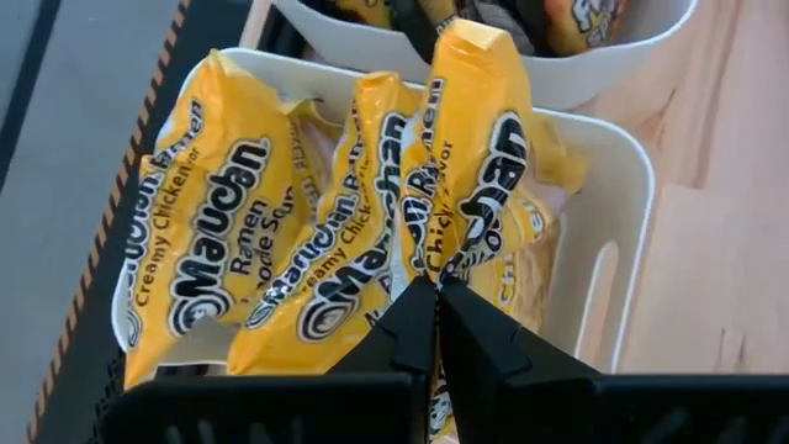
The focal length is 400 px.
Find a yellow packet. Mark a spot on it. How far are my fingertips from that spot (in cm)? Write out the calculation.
Where the fingertips would meet: pixel (435, 296), depth ~ 11.0 cm
Yellow packet: pixel (231, 185), depth ~ 15.3 cm
Ahead = object depth - fingertip depth = 15.3 - 11.0 = 4.3 cm
Right of the fingertips ~ -7.4 cm
Down from the fingertips ~ -3.5 cm
Straight-line distance = sqrt(ahead**2 + right**2 + down**2) = sqrt(4.3**2 + (-7.4)**2 + (-3.5)**2) = 9.2 cm
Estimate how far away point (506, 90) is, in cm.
10.2
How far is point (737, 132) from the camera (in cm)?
22.0
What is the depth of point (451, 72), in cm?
10.6
